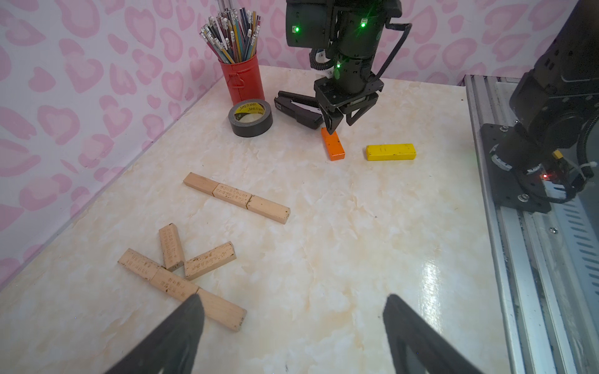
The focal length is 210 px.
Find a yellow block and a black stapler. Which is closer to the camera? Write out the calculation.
Yellow block: pixel (390, 152), depth: about 41.2 cm
Black stapler: pixel (297, 108), depth: about 49.2 cm
Compare the depths: 41.2 < 49.2
Closer to the camera: yellow block
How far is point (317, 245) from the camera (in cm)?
33.5
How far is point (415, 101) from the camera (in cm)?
52.3
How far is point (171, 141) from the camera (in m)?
0.517
